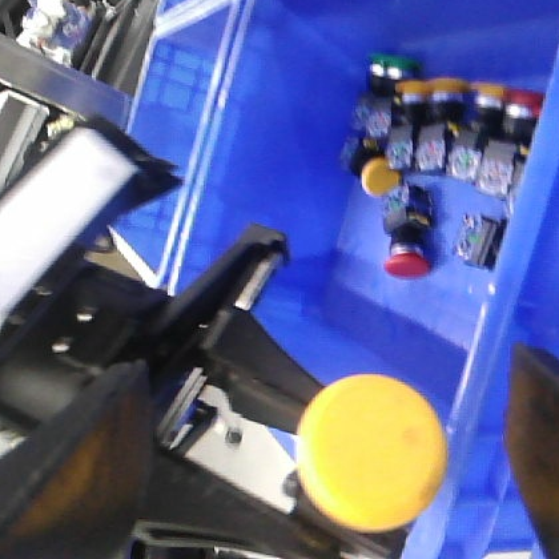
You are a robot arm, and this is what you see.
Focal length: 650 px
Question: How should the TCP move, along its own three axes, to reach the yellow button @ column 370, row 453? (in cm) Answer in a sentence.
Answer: In the gripper's frame, the offset from the fingertips to the yellow button @ column 370, row 453 is 1.1 cm right, 4.0 cm down and 3.5 cm forward.

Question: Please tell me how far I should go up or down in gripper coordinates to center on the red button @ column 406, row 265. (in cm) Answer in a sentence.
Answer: The up/down move of the end effector in its own frame that lines it up with the red button @ column 406, row 265 is 14.4 cm down.

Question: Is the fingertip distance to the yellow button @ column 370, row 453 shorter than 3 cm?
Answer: no

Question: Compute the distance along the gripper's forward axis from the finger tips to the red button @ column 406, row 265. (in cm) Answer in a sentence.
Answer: Depth-wise, along the approach, the red button @ column 406, row 265 lies in front of the fingers by 38.1 cm.

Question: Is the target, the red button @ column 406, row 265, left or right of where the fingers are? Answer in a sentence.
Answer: To grasp the red button @ column 406, row 265, the jaws have to slide right.

